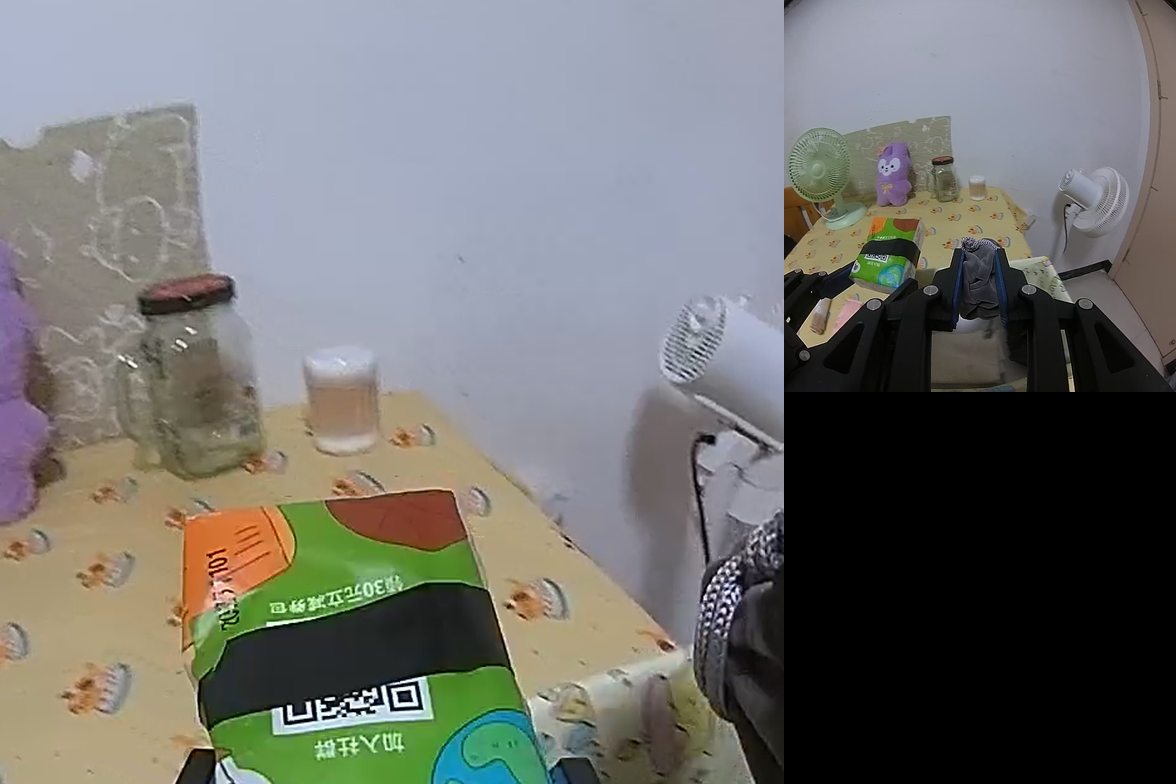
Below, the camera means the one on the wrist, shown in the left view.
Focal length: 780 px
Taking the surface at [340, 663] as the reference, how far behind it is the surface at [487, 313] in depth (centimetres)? around 63.8 cm
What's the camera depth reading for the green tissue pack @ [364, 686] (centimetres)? around 10.9 cm
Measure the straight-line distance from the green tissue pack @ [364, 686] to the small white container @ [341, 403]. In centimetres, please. around 48.2 cm
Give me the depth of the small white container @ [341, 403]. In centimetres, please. around 58.9 cm
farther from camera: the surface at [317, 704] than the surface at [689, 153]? no
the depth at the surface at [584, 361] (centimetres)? around 80.4 cm
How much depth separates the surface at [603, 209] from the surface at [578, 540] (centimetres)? around 12.4 cm
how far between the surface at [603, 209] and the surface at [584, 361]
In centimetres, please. around 16.3 cm
